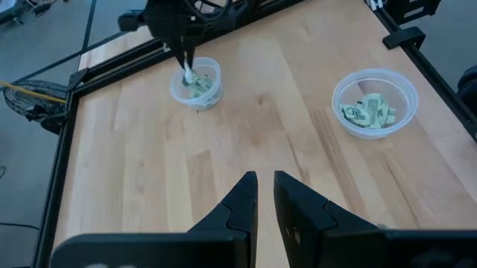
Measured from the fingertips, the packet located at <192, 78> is 0.388 meters away.
